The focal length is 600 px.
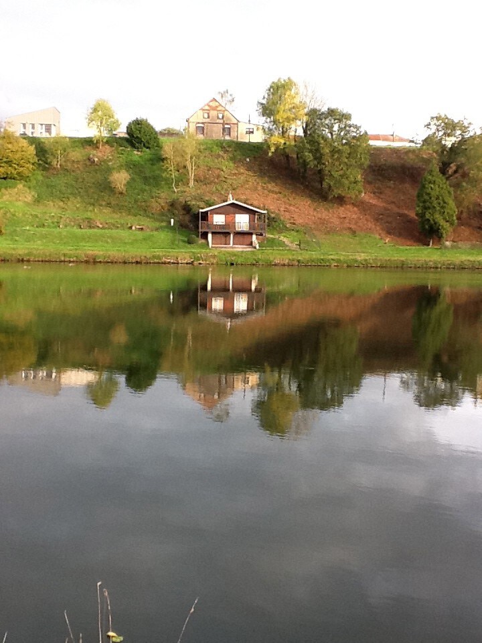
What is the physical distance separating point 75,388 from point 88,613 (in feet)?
29.3

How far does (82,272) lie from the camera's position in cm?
4409

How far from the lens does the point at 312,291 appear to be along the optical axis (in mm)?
38031

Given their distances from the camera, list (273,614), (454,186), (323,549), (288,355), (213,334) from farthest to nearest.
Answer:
(454,186)
(213,334)
(288,355)
(323,549)
(273,614)

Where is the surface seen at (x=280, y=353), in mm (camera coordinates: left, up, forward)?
(-1260, -1044, 19422)

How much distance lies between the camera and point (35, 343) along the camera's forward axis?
64.1 feet

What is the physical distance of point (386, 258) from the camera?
61.0 m

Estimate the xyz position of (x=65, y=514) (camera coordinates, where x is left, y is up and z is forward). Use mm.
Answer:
(2467, -2702, 8477)

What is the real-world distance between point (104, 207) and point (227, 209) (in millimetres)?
16261

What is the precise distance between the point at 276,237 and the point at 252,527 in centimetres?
6142

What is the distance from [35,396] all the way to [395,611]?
999 centimetres

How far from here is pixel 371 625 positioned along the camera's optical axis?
646cm

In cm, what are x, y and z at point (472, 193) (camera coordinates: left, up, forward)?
(-2830, 1556, 7369)

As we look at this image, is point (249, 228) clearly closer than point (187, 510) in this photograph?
No

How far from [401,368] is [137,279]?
85.6 feet

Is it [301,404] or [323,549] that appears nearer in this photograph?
[323,549]

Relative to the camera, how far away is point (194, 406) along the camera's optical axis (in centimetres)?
1370

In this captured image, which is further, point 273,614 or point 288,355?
point 288,355

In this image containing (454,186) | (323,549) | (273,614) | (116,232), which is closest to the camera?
(273,614)

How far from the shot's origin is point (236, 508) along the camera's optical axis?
28.8 feet

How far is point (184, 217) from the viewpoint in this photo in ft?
229

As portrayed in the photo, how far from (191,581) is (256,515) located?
70.1 inches

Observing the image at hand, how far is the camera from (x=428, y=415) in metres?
13.8
